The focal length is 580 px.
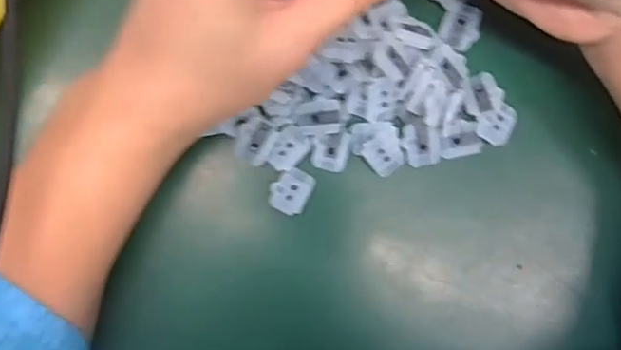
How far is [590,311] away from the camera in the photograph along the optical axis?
0.29 metres

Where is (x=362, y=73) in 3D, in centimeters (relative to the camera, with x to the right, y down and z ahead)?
(2.3, -4.6, 26.8)

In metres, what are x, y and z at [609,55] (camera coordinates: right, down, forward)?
(0.118, -0.047, 0.235)

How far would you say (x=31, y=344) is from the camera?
0.687 feet

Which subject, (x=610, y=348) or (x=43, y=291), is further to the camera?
(x=610, y=348)

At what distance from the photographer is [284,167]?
0.27 metres

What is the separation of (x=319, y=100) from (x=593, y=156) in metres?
0.14

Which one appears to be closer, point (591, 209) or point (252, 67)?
point (252, 67)

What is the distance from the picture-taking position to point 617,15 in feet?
0.71

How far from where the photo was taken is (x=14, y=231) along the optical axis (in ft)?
0.66

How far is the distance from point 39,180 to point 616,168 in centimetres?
26.0

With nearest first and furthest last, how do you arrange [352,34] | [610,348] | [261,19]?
1. [261,19]
2. [352,34]
3. [610,348]

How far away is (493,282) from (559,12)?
13.4 centimetres

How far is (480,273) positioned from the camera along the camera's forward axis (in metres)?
0.30

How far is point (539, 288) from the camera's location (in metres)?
0.29

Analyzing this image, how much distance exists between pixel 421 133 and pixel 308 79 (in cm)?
5.9

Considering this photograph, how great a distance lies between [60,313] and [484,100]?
208 millimetres

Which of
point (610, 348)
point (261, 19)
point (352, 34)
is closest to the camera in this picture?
point (261, 19)

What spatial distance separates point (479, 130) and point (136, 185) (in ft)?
0.53

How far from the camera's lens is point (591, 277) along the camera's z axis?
29.5 centimetres

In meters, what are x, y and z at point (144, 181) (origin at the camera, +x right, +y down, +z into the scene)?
(-0.065, 0.003, 0.222)

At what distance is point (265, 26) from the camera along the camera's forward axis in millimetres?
191
